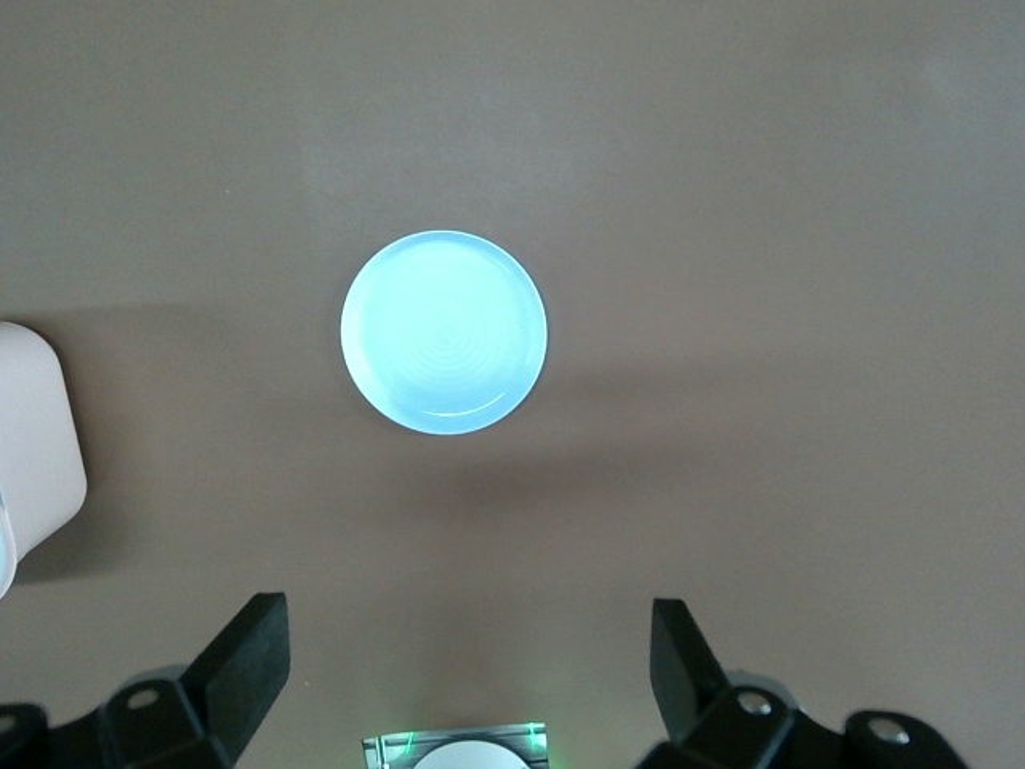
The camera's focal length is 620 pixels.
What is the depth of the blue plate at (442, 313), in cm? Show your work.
Real size ≈ 18.5 cm
Edge pixels: (341, 332), (546, 332)
Apparent size = 546 - 341 = 205 px
Distance = focal length · real size / apparent size = 620 · 18.5 / 205 = 56.0 cm
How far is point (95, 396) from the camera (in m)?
0.575
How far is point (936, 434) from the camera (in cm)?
61.6
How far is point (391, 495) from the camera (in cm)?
60.7
